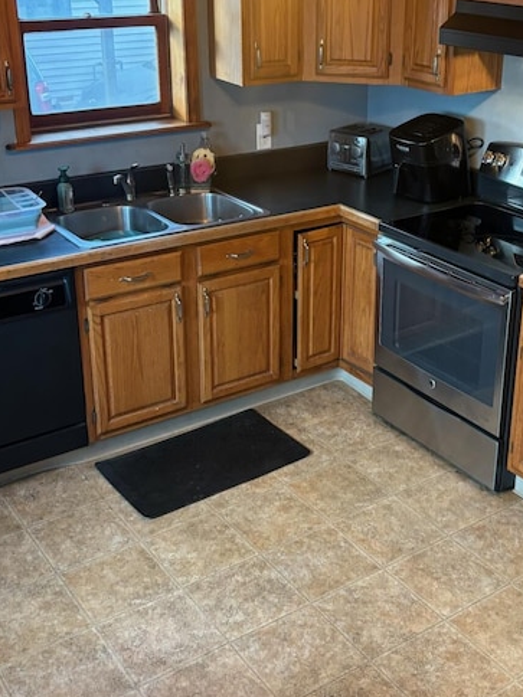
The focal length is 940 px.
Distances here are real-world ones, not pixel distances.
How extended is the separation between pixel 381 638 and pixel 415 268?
1.34 meters

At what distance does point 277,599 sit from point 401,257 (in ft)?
4.38

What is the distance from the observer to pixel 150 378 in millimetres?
3655

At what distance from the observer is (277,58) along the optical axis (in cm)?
377

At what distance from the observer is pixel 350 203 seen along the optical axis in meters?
3.81

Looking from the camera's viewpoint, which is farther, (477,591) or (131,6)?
(131,6)

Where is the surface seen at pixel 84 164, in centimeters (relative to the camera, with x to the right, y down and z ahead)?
(-71, -74, 376)

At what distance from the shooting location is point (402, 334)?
12.0ft

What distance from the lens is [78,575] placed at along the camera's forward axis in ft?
10.2

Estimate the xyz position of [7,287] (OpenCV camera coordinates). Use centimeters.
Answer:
(-85, -21, 320)

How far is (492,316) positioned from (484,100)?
1098mm

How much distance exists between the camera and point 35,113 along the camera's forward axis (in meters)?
3.68

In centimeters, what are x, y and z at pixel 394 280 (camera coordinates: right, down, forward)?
(52, -27, 360)

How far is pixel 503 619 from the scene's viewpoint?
2.87 meters

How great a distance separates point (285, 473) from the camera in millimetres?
3613

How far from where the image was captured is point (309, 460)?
3.69 m

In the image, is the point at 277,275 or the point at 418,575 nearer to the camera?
the point at 418,575

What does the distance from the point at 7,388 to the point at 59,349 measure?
22cm

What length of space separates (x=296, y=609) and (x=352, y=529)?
0.44 metres

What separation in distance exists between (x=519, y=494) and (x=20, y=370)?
72.9 inches
